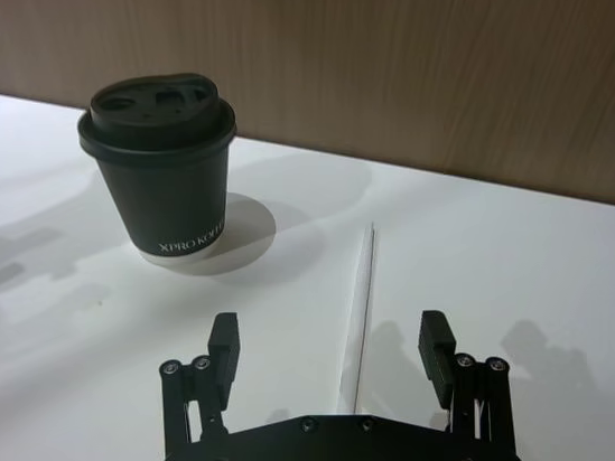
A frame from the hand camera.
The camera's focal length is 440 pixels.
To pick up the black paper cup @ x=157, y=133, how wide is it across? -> ~8.1 centimetres
